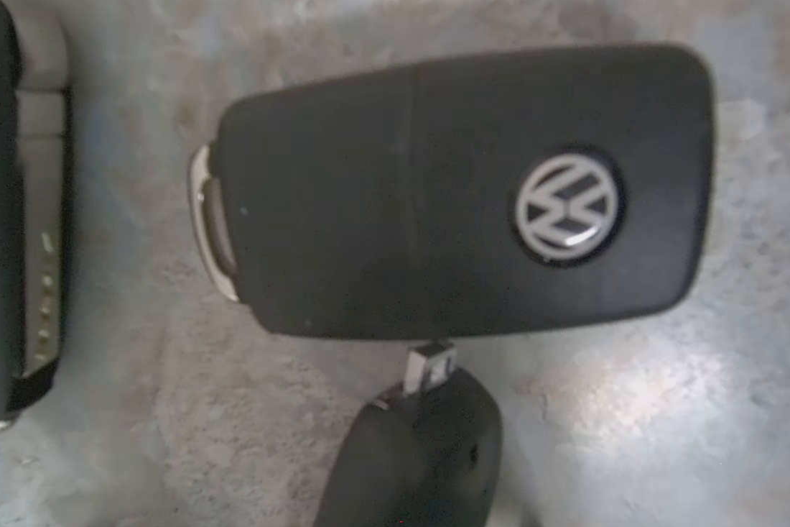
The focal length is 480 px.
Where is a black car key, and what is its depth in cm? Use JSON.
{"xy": [469, 196], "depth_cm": 5.7}
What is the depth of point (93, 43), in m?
0.07
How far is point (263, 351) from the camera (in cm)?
8.2
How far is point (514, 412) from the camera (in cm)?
8.2
